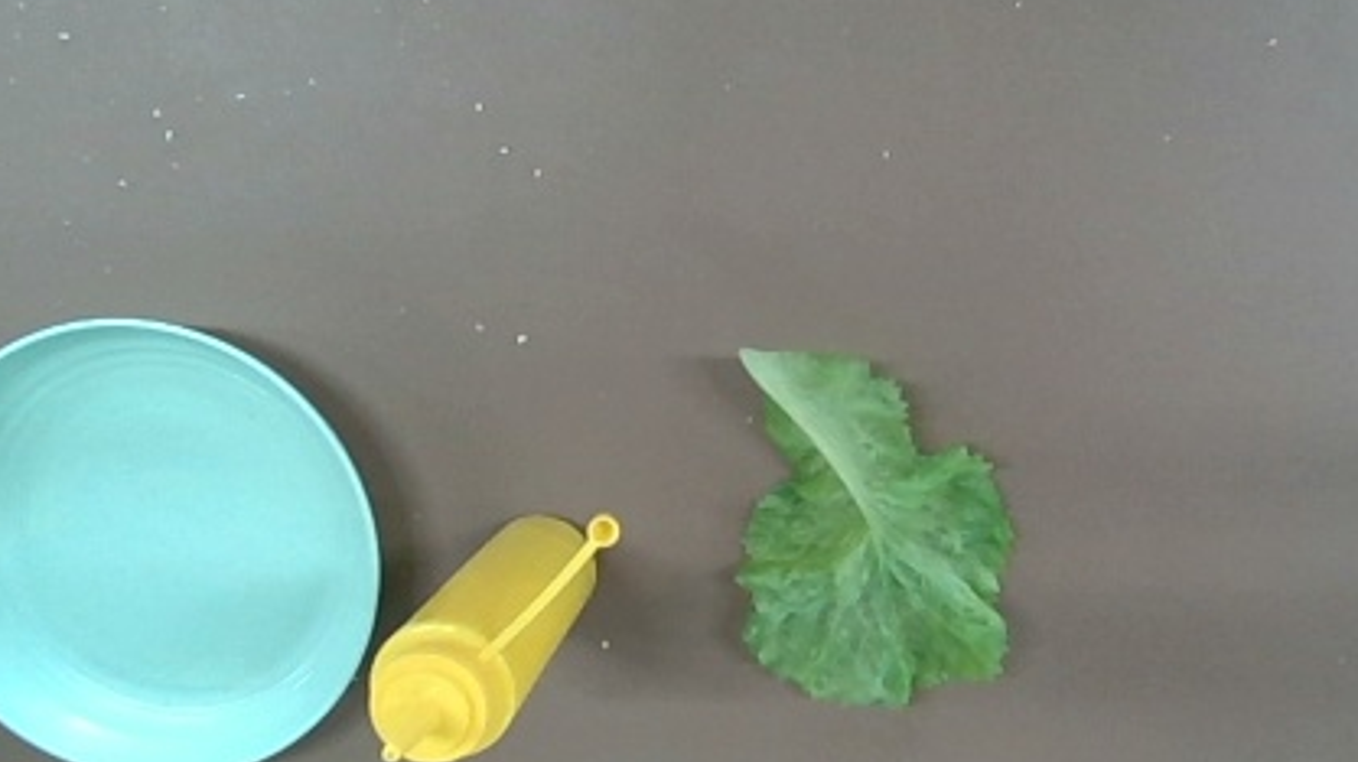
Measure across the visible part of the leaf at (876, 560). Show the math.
Actual span: about 14.0 cm
Opposite edges: (876, 376), (876, 701)
Span in the image = 701 - 376 = 325 px
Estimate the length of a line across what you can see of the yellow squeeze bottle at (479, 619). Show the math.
Actual span: about 4.5 cm
Opposite edges: (444, 584), (536, 676)
Span in the image = sqrt((536 - 444)^2 + (676 - 584)^2) = 130 px
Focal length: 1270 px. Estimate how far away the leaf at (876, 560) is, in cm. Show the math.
Distance = focal length * actual span / span in the image = 1270 * 14.0 / 325 = 54.7 cm
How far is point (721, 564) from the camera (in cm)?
54.1
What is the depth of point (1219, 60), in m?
0.503
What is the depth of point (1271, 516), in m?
0.536
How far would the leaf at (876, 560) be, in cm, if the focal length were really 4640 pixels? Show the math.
Distance = focal length * actual span / span in the image = 4640 * 14.0 / 325 = 199.9 cm
